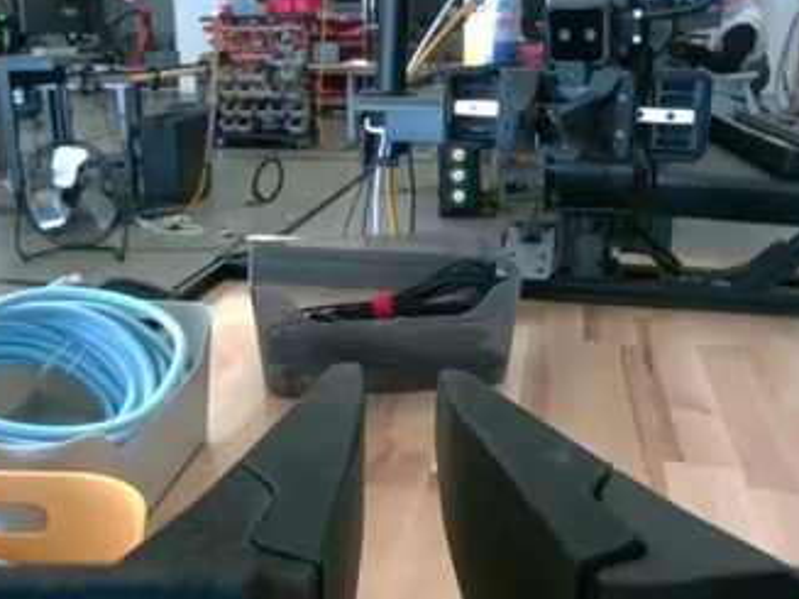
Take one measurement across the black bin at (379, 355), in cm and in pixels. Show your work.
Actual size ≈ 17.4 cm
Opposite edges: (256, 317), (515, 311)
Size in the image = √((515 - 256)² + (317 - 311)²) = 259 px
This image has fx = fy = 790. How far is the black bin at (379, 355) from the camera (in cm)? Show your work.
Depth = focal length · actual size / size in the image = 790 · 17.4 / 259 = 53.1 cm
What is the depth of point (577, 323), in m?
0.555
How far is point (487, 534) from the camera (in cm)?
8.1
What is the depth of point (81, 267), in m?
2.926
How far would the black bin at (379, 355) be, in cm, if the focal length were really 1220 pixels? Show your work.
Depth = focal length · actual size / size in the image = 1220 · 17.4 / 259 = 82.0 cm
